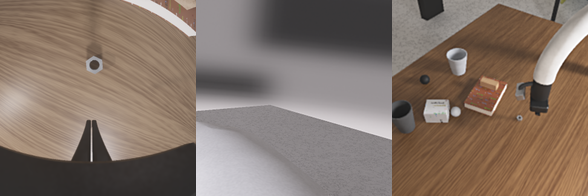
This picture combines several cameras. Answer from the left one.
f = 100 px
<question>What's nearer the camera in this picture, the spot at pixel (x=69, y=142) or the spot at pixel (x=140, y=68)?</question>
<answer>The spot at pixel (x=140, y=68), it seems.</answer>
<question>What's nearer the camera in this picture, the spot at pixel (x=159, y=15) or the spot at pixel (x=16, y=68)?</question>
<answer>The spot at pixel (x=159, y=15), it seems.</answer>
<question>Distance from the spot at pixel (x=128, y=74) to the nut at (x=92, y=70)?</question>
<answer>Straight line: 49 millimeters.</answer>
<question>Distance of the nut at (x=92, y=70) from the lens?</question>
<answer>Approximately 121 millimeters.</answer>
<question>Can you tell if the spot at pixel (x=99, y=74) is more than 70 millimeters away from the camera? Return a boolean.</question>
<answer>true</answer>
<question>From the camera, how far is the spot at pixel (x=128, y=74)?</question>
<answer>Looks like 133 millimeters.</answer>
